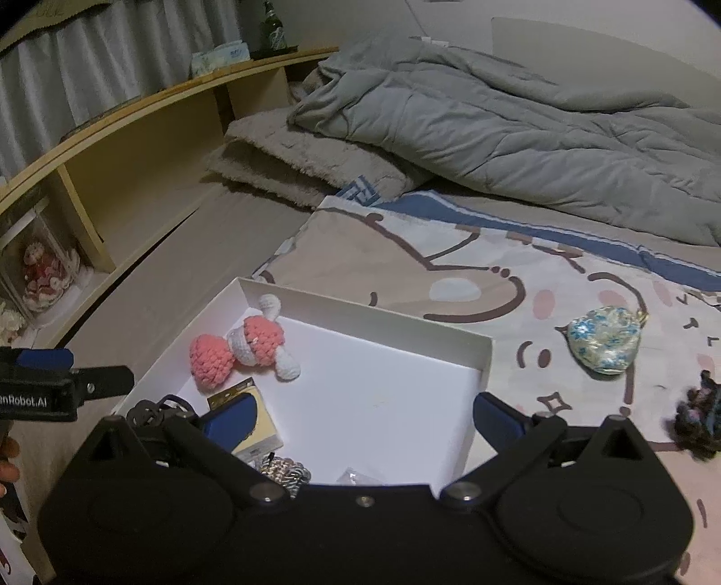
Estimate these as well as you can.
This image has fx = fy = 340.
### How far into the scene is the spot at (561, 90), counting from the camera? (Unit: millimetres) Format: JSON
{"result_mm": 637}

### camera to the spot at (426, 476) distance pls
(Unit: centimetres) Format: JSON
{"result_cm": 25.1}

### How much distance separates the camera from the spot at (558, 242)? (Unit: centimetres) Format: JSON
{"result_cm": 42.8}

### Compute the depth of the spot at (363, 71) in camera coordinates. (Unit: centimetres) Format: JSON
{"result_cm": 52.3}

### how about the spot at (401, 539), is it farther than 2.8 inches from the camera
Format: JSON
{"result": false}

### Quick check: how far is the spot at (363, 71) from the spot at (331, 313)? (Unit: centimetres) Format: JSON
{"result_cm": 49.1}

